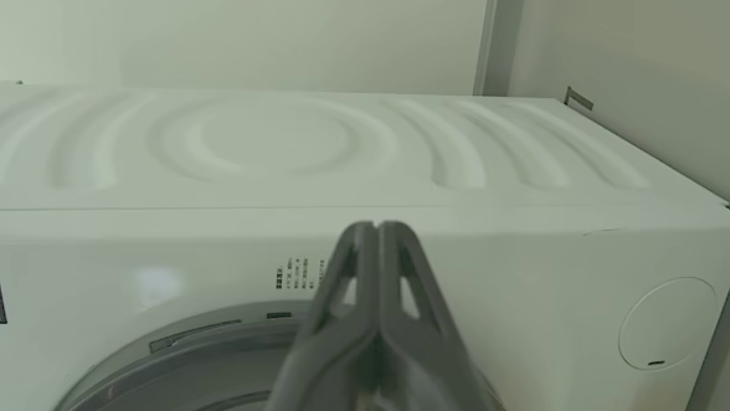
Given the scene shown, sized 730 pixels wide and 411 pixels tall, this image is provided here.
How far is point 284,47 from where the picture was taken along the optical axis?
986 millimetres

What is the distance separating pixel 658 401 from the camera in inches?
21.93

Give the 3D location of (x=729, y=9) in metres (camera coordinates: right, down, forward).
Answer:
(0.349, -0.188, 0.585)

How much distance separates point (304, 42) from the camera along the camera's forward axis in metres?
0.986

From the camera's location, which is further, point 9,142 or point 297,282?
point 9,142

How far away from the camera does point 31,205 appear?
47.2 centimetres

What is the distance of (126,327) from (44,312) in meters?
0.061

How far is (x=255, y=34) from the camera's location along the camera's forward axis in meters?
0.974

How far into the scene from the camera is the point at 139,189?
52.3 cm

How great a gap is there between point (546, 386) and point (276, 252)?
27.4 cm

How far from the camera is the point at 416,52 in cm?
100.8

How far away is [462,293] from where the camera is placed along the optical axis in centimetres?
49.2

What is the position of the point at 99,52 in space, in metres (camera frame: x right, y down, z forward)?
(-0.418, -0.241, 0.956)

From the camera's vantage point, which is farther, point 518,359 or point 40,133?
point 40,133

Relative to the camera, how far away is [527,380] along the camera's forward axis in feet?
1.752

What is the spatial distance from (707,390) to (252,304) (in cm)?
47.2

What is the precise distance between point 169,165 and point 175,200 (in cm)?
7.1

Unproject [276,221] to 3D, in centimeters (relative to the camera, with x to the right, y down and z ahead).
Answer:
(-7.2, 1.3, 49.0)

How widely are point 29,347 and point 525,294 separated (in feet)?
1.306

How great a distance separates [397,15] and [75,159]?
59.4 cm
